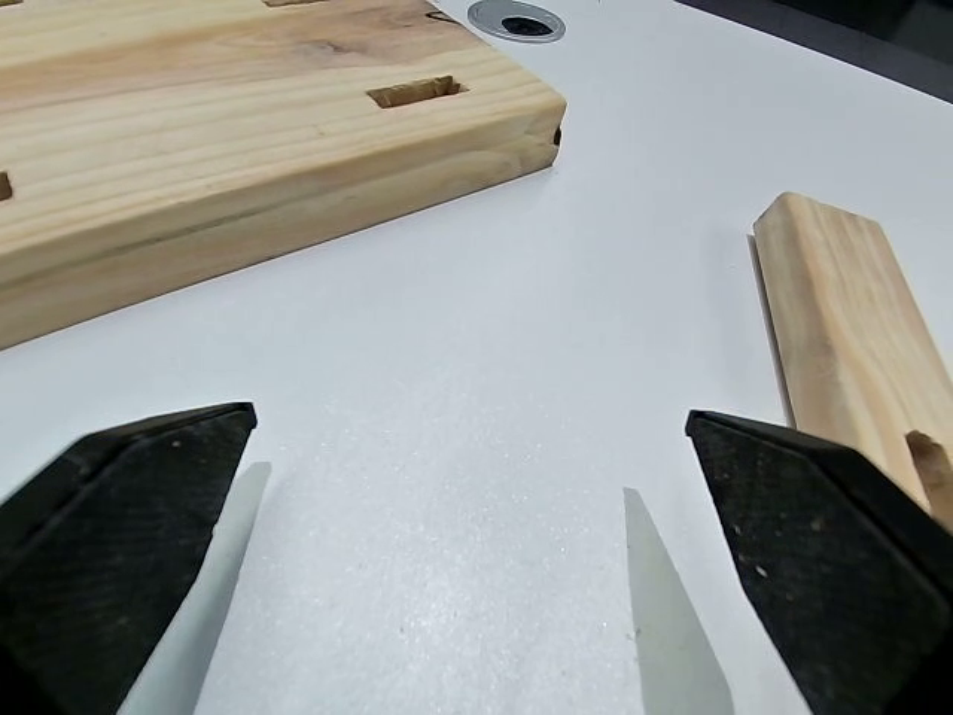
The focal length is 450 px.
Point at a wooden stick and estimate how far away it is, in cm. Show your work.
Pixel: (865, 373)
Opposite edges: (786, 379), (934, 345)
Size in pixels = sqrt((934 - 786)^2 + (379 - 345)^2) = 152 px
Actual size ≈ 4.6 cm
Distance from the camera = focal length * actual size / size in pixels = 450 * 4.6 / 152 = 13.6 cm
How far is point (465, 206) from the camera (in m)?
0.183
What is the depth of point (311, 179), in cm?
14.8
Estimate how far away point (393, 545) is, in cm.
10.8
